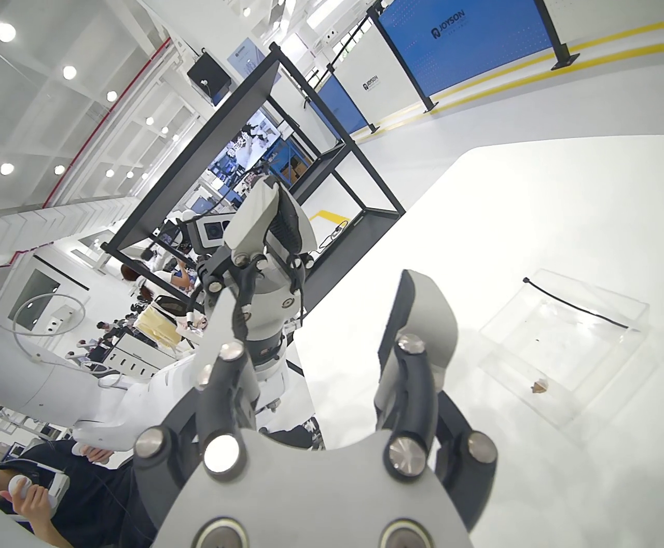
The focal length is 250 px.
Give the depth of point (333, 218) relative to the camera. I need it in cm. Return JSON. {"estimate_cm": 255}
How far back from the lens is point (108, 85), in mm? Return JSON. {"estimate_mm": 2979}
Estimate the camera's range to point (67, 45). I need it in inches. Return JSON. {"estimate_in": 83}
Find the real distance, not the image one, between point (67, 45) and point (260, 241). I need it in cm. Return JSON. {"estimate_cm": 382}
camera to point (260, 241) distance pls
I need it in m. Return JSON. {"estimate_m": 0.16}
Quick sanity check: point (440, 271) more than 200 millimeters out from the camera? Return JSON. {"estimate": true}
